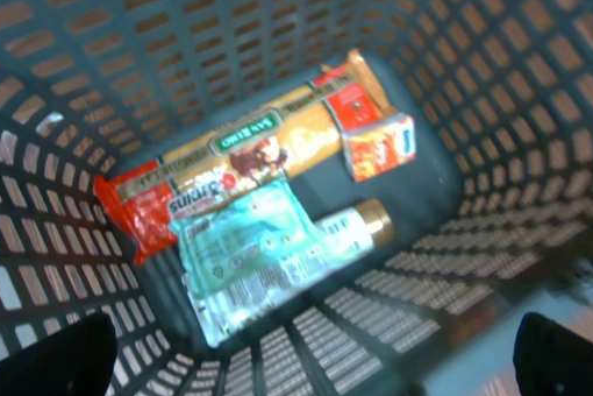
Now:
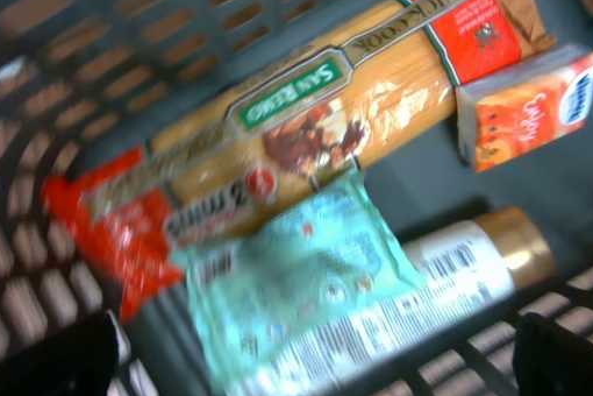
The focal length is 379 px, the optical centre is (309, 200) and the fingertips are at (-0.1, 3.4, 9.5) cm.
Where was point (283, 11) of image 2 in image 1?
[244, 88]
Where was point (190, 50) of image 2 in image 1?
[190, 107]
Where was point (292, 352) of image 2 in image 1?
[243, 285]
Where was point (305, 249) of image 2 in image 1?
[253, 217]
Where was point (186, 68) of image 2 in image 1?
[186, 117]
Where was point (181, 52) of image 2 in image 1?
[185, 108]
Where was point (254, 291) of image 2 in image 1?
[222, 240]
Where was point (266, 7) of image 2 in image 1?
[235, 86]
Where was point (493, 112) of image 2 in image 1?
[359, 145]
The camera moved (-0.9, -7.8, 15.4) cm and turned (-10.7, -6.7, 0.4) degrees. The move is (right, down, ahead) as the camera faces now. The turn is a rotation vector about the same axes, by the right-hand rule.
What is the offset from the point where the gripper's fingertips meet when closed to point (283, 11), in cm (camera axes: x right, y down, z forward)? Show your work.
Match in image 1: (244, 88)
Lens distortion: small
With the camera's turn undone = (244, 88) rotated by (10.7, 6.7, -0.4) degrees = (285, 8)
Disparity in y = 8 - 11 = -3 px, too small to triangulate
Depth ≈ 21.4 cm
Right of the camera = (x - centre x) × depth / focal length = (283 - 309) × 21.4 / 379 = -1.5 cm
Down from the camera = (y - centre y) × depth / focal length = (11 - 200) × 21.4 / 379 = -10.7 cm
From the fingertips = (right, down, depth) - fingertips = (-1.5, -10.7, 21.4) - (-0.1, 3.4, 9.5) = (-1.4, -14.1, 11.9) cm
Between the fingers? no
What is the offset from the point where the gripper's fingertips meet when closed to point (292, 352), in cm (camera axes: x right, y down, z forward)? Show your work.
Match in image 1: (243, 285)
Lens distortion: small
With the camera's turn undone = (243, 285) rotated by (10.7, 6.7, -0.4) degrees = (289, 212)
Disparity in y = 212 - 352 = -140 px
Pixels from centre = 212 - 200 = 12 px
Depth = (focal length × move down - pixels from centre × move ahead) / disparity = (379 × (-7.8) - 12 × 15.4) / (-140) = (-2956.2 - 184.8) / (-140) = -3141 / (-140) = 22.4 cm
Right of the camera = (x - centre x) × depth / focal length = (292 - 309) × 22.4 / 379 = -1.0 cm
Down from the camera = (y - centre y) × depth / focal length = (352 - 200) × 22.4 / 379 = 9.0 cm
From the fingertips = (right, down, depth) - fingertips = (-1.0, 9.0, 22.4) - (-0.1, 3.4, 9.5) = (-0.9, 5.6, 12.9) cm
Between the fingers? no
